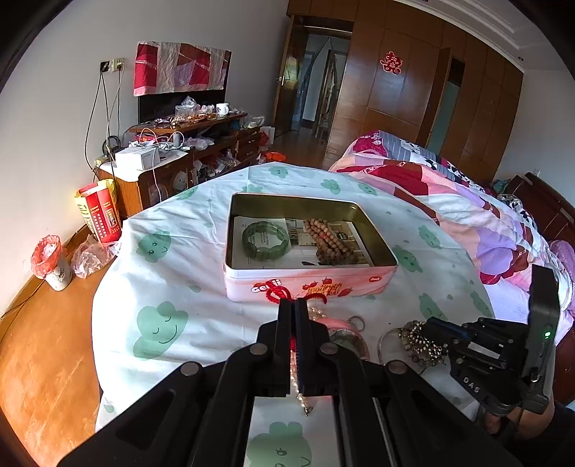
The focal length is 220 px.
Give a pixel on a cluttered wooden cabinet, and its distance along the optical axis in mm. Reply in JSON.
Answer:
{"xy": [188, 154], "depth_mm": 1046}

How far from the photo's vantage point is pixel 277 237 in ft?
1.016

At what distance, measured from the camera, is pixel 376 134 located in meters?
1.543

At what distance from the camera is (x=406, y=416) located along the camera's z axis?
0.139 feet

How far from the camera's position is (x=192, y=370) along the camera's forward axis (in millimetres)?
63

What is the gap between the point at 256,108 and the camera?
7.548 ft

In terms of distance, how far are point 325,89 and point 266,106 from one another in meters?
2.150

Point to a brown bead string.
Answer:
(329, 243)

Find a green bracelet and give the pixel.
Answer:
(265,240)

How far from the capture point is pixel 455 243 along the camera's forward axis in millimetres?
378

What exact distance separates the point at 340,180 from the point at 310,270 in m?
0.354

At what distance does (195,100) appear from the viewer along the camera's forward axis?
1.263 meters

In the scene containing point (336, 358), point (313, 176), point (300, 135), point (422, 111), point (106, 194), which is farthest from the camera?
point (300, 135)

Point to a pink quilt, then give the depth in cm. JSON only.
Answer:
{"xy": [449, 201], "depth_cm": 65.5}

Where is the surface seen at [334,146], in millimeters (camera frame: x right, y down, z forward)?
(633, -1449, 2891)

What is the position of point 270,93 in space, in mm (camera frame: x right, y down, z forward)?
(-262, -2081, 2446)

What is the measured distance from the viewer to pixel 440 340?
16.9 cm

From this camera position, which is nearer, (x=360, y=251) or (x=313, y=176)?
(x=360, y=251)

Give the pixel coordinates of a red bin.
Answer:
(49, 259)

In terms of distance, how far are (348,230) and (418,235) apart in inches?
6.45

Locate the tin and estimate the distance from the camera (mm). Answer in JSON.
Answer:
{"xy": [309, 284], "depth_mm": 221}

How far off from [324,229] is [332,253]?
45 mm

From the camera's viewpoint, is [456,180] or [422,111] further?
[422,111]
